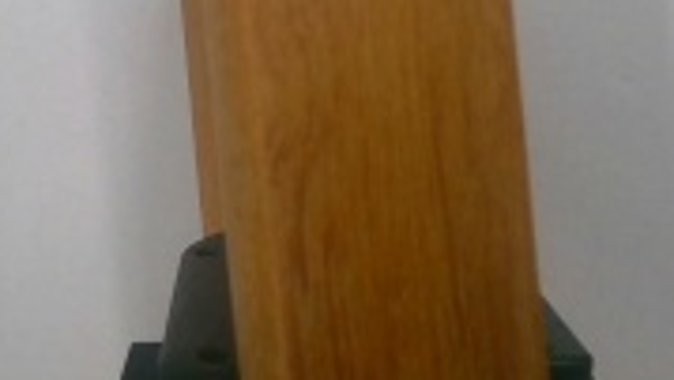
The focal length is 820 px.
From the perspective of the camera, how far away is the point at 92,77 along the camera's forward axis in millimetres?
182

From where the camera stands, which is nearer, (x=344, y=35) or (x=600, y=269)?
(x=344, y=35)

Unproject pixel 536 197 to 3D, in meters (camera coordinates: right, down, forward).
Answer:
(0.041, 0.002, 0.173)

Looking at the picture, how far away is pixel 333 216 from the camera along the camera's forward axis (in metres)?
0.066

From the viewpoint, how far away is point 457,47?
6.7 cm

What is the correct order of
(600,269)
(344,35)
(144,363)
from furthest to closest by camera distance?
1. (600,269)
2. (144,363)
3. (344,35)

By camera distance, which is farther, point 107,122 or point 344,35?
point 107,122

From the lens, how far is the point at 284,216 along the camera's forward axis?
0.066 meters

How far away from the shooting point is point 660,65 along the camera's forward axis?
0.561 ft

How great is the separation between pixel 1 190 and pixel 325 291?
0.142m

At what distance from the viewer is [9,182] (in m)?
0.184

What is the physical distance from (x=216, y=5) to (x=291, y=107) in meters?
0.011

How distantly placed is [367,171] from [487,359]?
0.018 m

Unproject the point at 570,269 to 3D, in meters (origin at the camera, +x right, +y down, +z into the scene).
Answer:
(0.047, 0.016, 0.172)

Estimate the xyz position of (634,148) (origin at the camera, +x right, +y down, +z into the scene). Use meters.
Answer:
(0.059, -0.008, 0.171)

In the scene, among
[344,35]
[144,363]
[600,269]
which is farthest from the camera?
[600,269]

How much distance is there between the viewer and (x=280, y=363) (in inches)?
2.56

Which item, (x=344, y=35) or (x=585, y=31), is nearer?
(x=344, y=35)

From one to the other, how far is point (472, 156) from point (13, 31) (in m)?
0.149

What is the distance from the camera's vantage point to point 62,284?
0.600 feet

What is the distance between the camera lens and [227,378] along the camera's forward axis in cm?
7.9

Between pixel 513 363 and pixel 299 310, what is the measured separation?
18mm
